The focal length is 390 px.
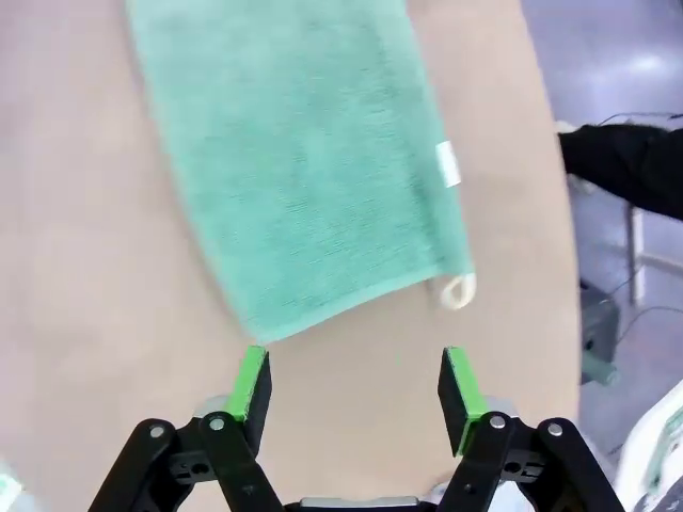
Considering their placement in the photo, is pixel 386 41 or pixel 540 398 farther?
pixel 540 398

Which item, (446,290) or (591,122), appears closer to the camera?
(446,290)

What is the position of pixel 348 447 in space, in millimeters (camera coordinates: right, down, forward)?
(5, 151, 297)

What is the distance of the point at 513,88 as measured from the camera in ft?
0.842

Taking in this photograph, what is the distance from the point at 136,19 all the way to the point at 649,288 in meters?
2.174

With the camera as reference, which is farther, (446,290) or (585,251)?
(585,251)

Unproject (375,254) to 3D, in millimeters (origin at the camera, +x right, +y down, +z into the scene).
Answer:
(22, -7, 261)

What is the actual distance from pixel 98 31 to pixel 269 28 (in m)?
0.119

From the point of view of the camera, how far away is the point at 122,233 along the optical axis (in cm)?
22.6

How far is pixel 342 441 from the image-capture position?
29.5 cm

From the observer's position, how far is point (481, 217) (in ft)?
0.899

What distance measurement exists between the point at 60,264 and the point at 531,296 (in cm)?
36.7

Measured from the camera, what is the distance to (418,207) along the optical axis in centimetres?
25.9

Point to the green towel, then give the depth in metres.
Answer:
(294, 160), 0.236 metres

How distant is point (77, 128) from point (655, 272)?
2.210 meters

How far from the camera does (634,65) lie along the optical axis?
1263 mm

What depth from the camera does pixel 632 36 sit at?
4.041ft

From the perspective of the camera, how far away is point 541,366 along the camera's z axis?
0.322 meters
